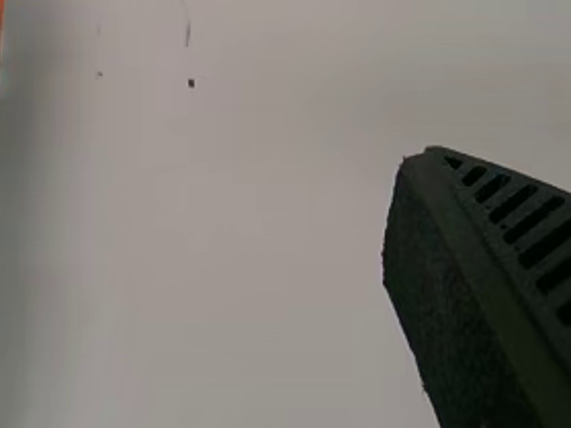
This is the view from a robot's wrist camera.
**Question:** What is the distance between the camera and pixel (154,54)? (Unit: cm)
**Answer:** roughly 50.0 cm

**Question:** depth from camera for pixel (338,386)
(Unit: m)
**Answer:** roughly 0.448 m

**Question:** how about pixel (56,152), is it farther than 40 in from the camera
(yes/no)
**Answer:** no

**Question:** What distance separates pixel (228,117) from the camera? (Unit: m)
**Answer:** roughly 0.492 m

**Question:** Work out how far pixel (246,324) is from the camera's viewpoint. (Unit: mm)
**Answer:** roughly 451 mm

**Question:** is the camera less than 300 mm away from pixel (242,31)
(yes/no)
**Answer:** no

